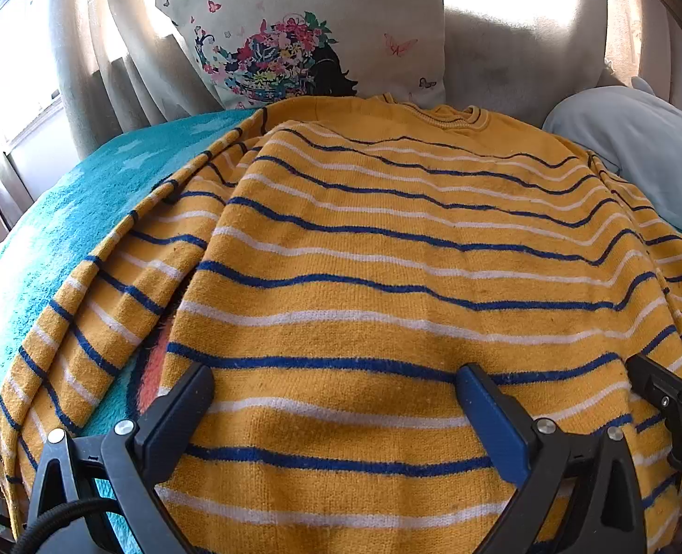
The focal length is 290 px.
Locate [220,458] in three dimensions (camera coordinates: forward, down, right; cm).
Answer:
(7.3, 5.9, -3.9)

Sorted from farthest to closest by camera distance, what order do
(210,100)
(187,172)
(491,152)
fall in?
(210,100), (491,152), (187,172)

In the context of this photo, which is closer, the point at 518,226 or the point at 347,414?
the point at 347,414

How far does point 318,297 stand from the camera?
114 millimetres

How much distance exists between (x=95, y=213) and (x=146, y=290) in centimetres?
17.2

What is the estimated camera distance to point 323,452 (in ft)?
0.262

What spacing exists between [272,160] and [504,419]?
6.75 inches

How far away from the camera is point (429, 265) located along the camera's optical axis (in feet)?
0.438

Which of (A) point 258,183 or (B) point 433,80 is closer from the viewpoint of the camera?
(A) point 258,183

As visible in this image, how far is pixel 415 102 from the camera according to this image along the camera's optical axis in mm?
317

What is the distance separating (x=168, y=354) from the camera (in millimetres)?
98

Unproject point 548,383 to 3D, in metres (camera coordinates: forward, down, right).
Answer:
(0.091, 0.045, 0.088)

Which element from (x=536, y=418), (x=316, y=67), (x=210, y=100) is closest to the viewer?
(x=536, y=418)

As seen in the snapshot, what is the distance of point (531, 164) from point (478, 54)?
0.800ft

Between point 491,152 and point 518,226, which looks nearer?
point 518,226

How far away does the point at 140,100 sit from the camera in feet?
1.181

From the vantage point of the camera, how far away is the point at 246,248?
12.9cm

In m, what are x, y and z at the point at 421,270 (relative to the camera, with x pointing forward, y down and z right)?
(0.130, -0.003, 0.037)

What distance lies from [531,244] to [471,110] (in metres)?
0.251

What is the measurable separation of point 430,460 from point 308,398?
0.048 metres

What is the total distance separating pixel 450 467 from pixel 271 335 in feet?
0.273

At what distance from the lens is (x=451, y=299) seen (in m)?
0.119

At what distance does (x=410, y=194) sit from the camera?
0.560 ft
